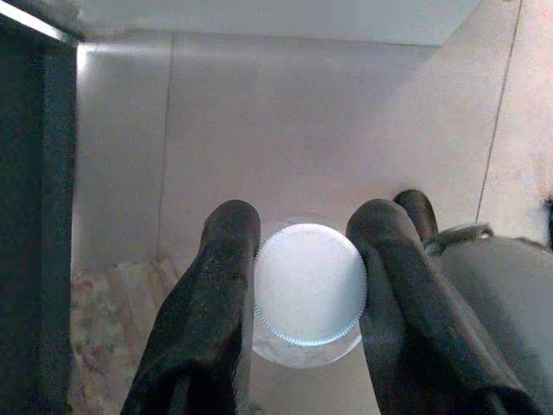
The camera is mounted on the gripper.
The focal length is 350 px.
**Question:** Let me know the depth of the point at [249, 158]. Measure in inches. Number only.
**Answer:** 25.2

**Question:** What's the range from the camera to the point at [398, 61] in inches? Number only.
**Answer:** 22.8

**Question:** From this vantage point, how far off is the point at [130, 95] in inches? Number only.
**Answer:** 25.9

**Question:** From the camera's point of view, is the point at [61, 104] or the point at [104, 395] farther away?
**Answer:** point at [104, 395]

**Question:** How far back from the lens is the point at [164, 58] in inches? Number only.
**Answer:** 25.2

